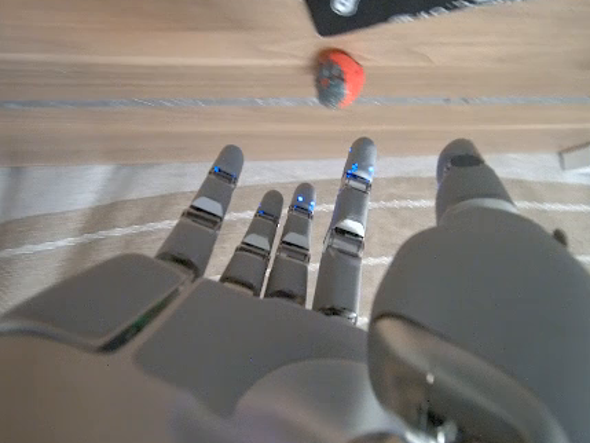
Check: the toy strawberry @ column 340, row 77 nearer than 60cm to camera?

yes

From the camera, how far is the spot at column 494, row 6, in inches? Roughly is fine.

The depth is 8in.

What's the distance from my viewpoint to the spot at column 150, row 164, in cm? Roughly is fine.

About 61cm.

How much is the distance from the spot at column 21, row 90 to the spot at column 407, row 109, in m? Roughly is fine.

Around 0.41m.

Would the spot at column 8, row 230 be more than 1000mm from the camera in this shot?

no

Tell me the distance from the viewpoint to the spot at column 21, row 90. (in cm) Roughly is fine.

Looks like 32cm.

